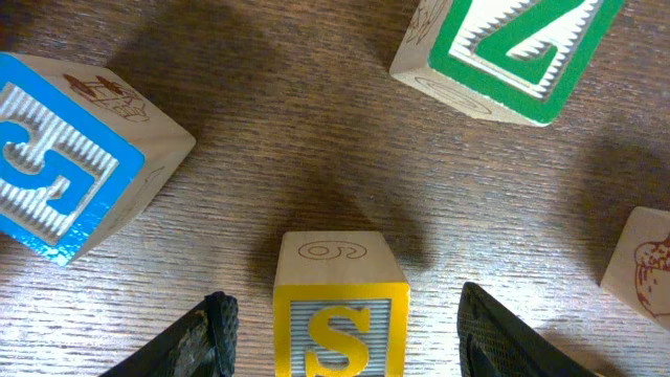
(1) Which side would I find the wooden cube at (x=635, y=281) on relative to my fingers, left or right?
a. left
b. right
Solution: b
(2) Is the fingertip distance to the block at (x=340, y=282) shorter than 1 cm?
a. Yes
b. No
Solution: b
